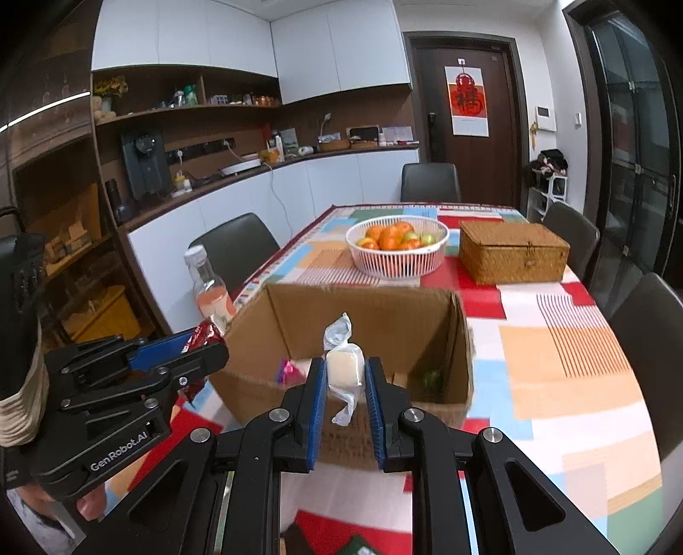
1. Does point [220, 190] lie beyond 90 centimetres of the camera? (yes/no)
Yes.
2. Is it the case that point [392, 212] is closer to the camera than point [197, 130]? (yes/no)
Yes.
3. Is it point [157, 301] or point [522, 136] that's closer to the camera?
Point [157, 301].
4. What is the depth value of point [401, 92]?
163 centimetres.
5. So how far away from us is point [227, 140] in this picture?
157 centimetres.
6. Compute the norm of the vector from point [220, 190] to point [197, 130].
69 centimetres.
